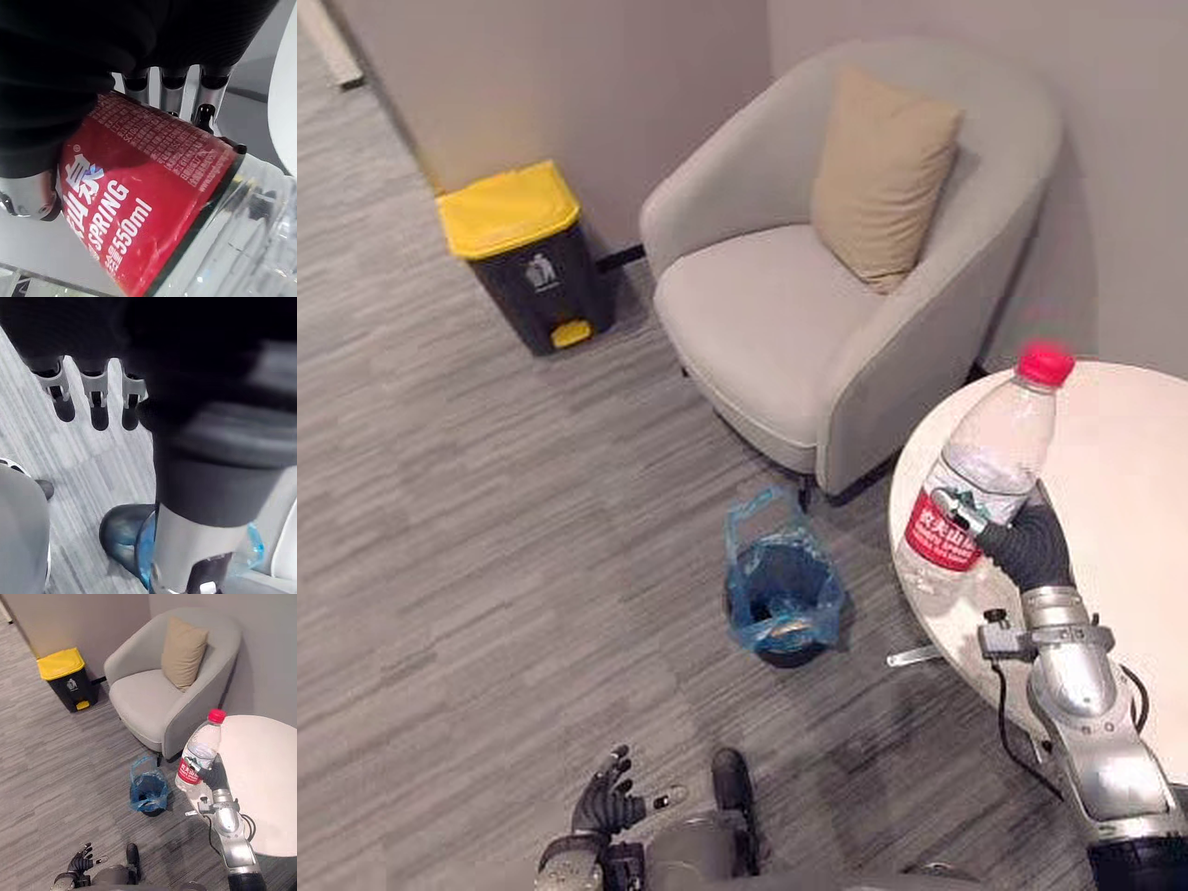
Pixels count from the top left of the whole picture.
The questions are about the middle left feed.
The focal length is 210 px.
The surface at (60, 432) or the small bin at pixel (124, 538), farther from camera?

The surface at (60, 432).

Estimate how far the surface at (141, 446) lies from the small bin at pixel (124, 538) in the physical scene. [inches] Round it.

13 in.

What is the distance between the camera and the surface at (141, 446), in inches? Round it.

29 in.

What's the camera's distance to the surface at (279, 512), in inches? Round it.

26 in.

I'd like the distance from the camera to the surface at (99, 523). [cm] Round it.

62 cm.

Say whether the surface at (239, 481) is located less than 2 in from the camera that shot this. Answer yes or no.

No.

